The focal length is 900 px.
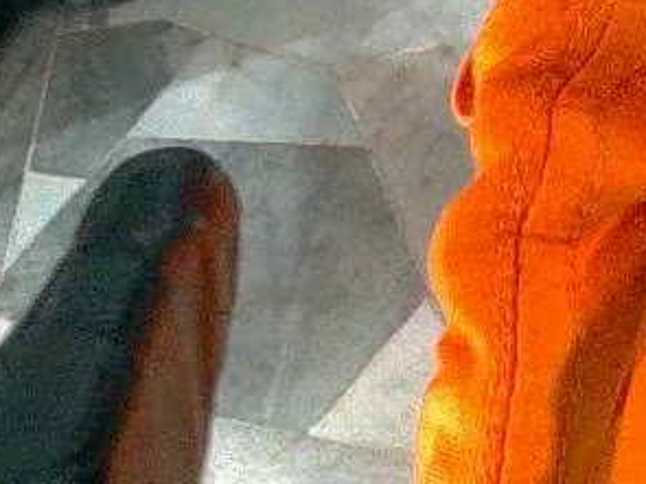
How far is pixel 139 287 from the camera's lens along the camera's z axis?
0.248 feet

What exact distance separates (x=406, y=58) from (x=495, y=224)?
3.047ft

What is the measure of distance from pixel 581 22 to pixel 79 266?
0.053m

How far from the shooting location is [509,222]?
8.9 cm

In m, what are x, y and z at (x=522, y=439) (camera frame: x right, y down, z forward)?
(0.020, 0.020, 0.090)

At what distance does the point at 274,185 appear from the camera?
99.4 centimetres

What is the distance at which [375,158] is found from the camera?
3.136ft

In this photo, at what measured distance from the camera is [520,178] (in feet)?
0.290

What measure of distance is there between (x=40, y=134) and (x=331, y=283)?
491 millimetres

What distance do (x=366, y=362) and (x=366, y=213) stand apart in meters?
0.158

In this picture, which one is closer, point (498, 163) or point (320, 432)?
point (498, 163)

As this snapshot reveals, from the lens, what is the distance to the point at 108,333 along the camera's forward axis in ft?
0.227

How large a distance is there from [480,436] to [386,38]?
960 millimetres

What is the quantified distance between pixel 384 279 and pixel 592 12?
32.01 inches

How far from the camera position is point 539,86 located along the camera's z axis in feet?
0.289

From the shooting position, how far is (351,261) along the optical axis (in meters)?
0.919

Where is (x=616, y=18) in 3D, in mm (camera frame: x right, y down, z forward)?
(30, -23, 86)

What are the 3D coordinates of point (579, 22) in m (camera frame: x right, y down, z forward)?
(0.026, -0.022, 0.086)

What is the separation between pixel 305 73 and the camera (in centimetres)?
104.0
